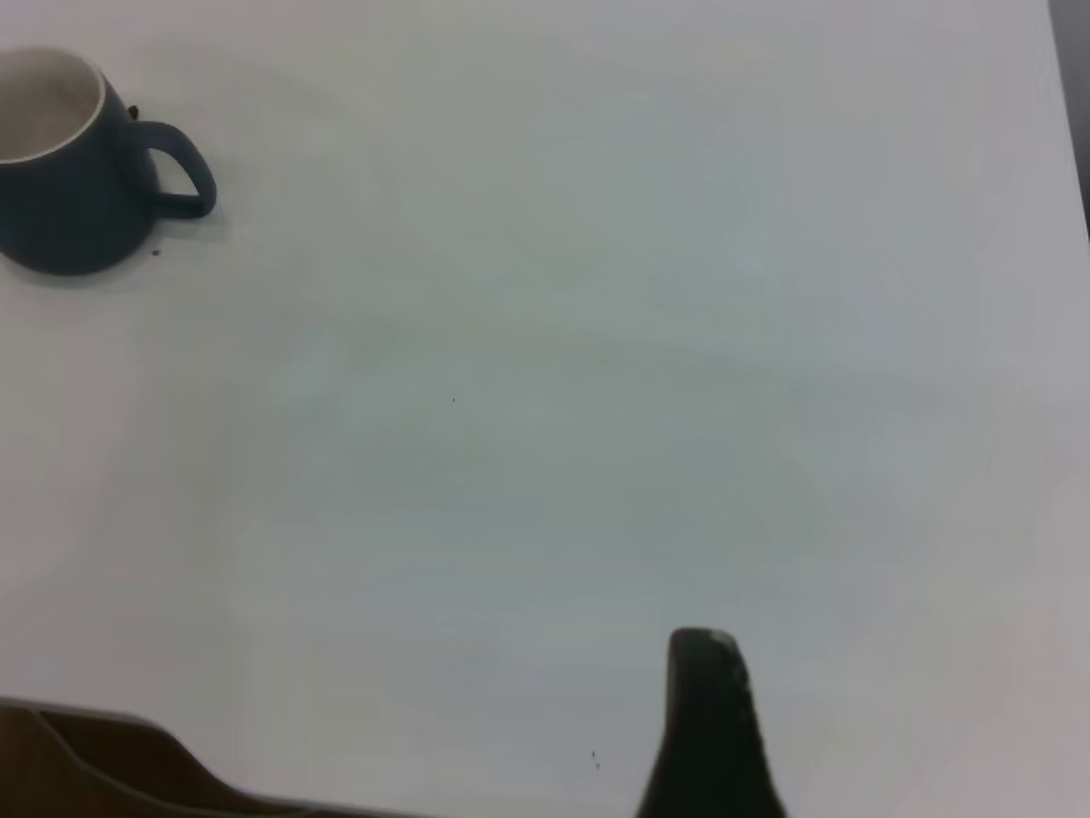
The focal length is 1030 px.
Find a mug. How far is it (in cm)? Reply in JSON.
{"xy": [80, 196], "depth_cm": 51.6}
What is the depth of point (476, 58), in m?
0.652
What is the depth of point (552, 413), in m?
0.528
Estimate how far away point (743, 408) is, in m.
0.531
